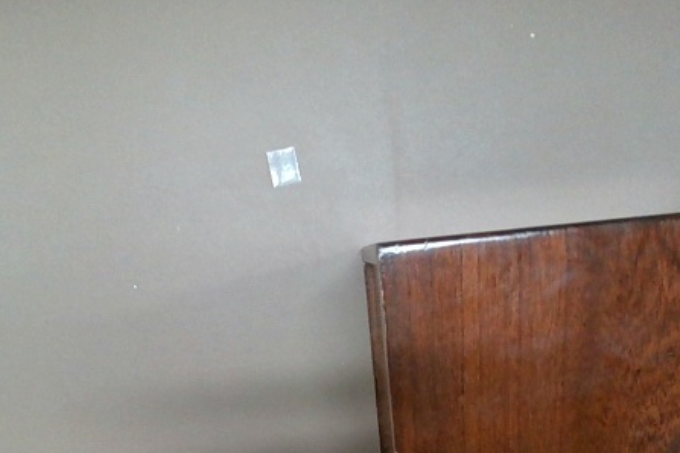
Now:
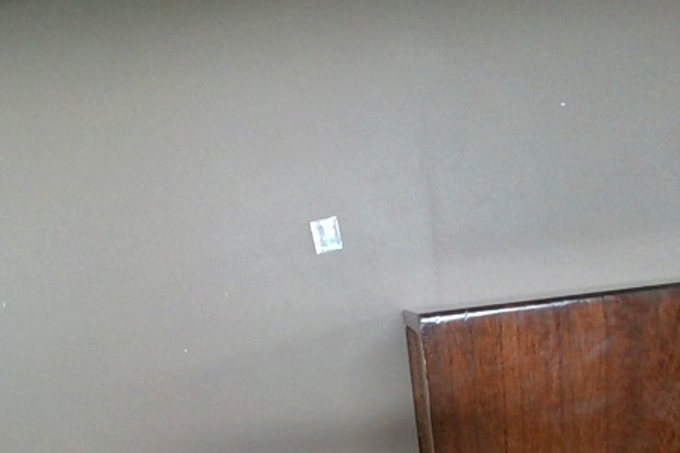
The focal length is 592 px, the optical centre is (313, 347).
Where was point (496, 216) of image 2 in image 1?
[460, 152]
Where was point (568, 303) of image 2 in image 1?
[530, 235]
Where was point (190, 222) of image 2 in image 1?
[139, 149]
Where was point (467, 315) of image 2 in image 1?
[427, 245]
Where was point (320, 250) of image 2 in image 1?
[277, 182]
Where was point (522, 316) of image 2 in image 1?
[483, 248]
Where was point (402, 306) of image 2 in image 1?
[361, 243]
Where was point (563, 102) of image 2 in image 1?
[533, 33]
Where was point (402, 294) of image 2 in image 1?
[361, 230]
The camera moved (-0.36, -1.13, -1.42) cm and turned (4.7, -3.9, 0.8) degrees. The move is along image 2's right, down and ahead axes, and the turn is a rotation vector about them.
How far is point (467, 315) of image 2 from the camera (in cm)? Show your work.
Match in image 1: (427, 245)
Lens distortion: small
With the camera's turn undone = (427, 245) rotated by (-4.7, 3.9, -0.8) degrees = (467, 291)
Shift in y = 291 − 315 = -24 px
Pixels from centre = 291 − 347 = -56 px
Depth = (focal length × move down − pixels from centre × move ahead) ÷ shift = (592 × (-1.13) − (-56) × (-1.42)) ÷ (-24) = (-668.96 − 79.52) ÷ (-24) = -748.48 ÷ (-24) = 31.2 cm
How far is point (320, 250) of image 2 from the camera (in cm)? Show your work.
Match in image 1: (277, 182)
Lens distortion: small
With the camera's turn undone = (277, 182) rotated by (-4.7, 3.9, -0.8) degrees = (316, 234)
Shift in y = 234 − 250 = -16 px
Pixels from centre = 234 − 347 = -113 px
Depth = (focal length × move down − pixels from centre × move ahead) ÷ shift = (592 × (-1.13) − (-113) × (-1.42)) ÷ (-16) = (-668.96 − 160.46) ÷ (-16) = -829.42 ÷ (-16) = 51.8 cm
